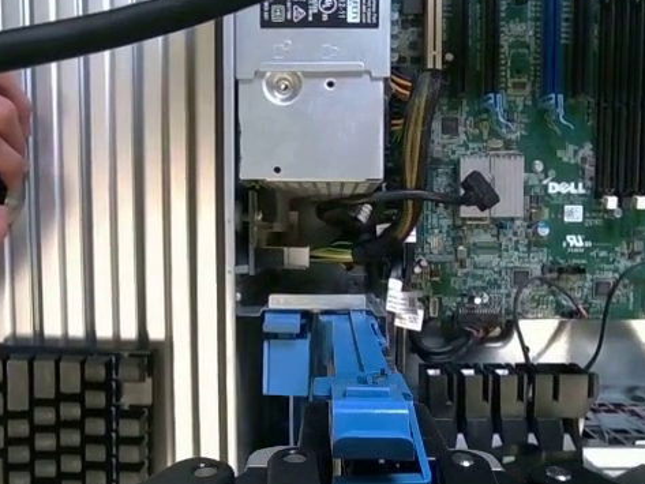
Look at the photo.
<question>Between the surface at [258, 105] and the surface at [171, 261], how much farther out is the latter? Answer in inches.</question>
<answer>Around 6.8 inches.</answer>
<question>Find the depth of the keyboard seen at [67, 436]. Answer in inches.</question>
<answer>Around 14.8 inches.</answer>
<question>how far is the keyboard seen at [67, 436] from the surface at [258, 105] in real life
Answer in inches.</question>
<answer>Around 11.4 inches.</answer>
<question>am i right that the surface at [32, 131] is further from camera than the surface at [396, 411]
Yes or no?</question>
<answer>Yes.</answer>
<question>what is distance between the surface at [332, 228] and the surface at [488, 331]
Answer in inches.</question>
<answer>Around 5.3 inches.</answer>
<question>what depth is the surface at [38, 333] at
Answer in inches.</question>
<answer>Around 16.2 inches.</answer>
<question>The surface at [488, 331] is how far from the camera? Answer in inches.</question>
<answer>Around 15.0 inches.</answer>
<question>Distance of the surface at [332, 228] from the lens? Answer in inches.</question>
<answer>Around 15.1 inches.</answer>
